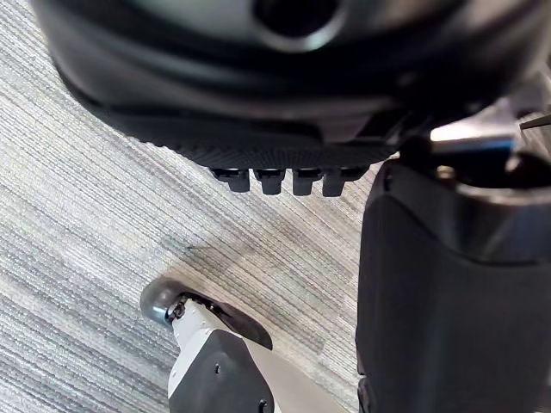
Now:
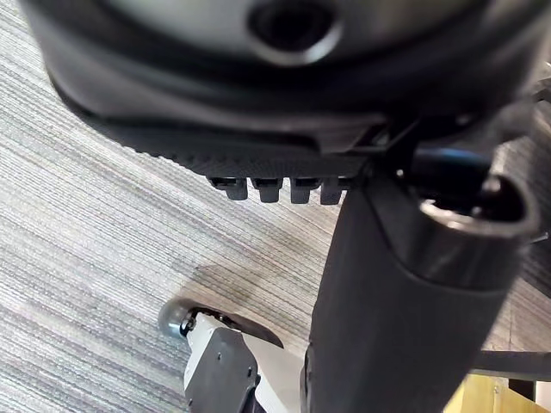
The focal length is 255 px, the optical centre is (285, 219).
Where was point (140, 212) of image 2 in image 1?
[130, 175]
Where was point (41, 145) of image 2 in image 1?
[20, 80]
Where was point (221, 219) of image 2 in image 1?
[221, 197]
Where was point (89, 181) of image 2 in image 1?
[72, 131]
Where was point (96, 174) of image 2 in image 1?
[82, 123]
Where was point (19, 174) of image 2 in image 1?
out of view
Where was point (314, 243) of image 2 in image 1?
[315, 236]
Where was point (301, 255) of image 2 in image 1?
[301, 247]
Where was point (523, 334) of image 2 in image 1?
hidden
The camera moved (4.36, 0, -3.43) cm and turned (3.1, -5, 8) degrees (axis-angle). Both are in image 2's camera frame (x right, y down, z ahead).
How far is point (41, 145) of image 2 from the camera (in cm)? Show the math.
Match in image 1: (20, 80)
Lens distortion: too large to triangulate
Estimated depth ≈ 38.9 cm
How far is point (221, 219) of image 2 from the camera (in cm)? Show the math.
Match in image 1: (221, 197)
Lens distortion: small
Corrected for the turn = (221, 197) rotated by (-3.1, 5, -8) degrees = (243, 218)
Disparity in x = 243 - 221 = 22 px
Pixels from centre = 243 - 285 = -42 px
Depth = (focal length * move right - pixels from centre * move ahead) / disparity = (255 * 4.36 - (-42) * (-3.43)) / 22 = (1111.8 - 144.06) / 22 = 967.74 / 22 = 44.0 cm
